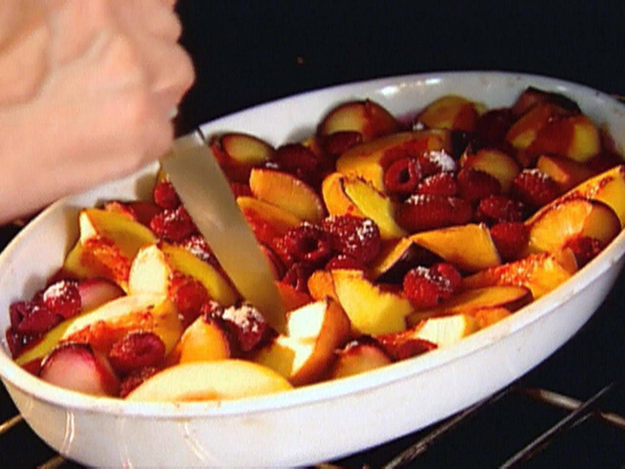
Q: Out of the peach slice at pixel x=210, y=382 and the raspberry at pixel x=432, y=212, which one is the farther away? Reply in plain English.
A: The raspberry is the more distant one.
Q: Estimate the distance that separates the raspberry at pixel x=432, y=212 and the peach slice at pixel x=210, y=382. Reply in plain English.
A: Around 0.156m.
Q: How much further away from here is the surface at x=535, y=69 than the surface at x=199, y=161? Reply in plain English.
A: 0.178m more distance.
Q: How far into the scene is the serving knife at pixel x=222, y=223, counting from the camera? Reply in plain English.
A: The camera is 0.625m from the serving knife at pixel x=222, y=223.
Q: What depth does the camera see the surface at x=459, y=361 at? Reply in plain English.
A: Approximately 0.565m.
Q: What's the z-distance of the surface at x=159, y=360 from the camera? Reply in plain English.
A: About 0.622m from the camera.
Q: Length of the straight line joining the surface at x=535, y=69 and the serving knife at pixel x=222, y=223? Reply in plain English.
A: roughly 0.229m
